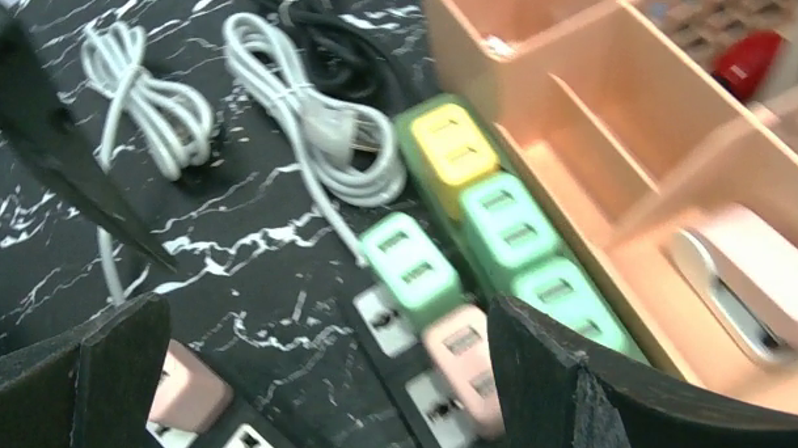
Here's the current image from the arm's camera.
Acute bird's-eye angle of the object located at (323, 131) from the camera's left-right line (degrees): 58 deg
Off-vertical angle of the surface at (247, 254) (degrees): 90 deg
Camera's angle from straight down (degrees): 30 deg
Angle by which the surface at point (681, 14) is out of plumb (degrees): 1 deg
